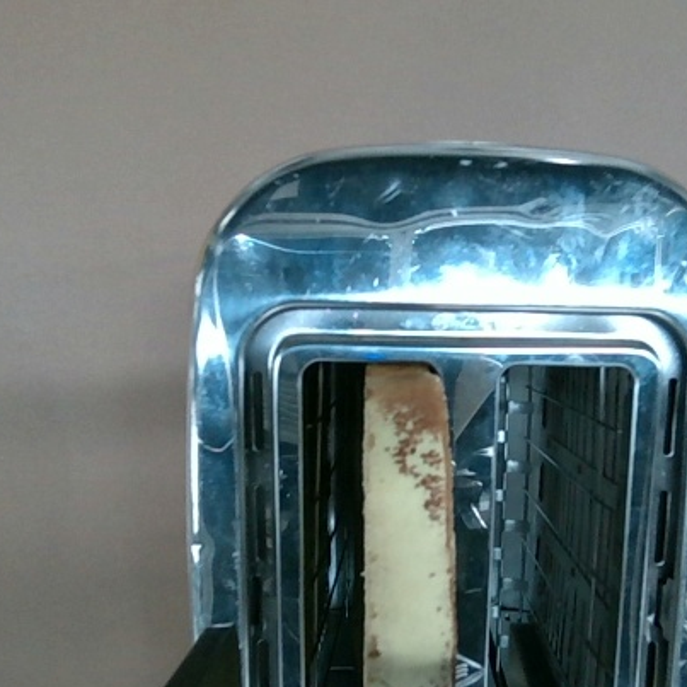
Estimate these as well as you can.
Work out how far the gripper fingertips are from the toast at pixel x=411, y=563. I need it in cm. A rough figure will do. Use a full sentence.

The gap from the gripper tips to the toast at pixel x=411, y=563 is around 4 centimeters.

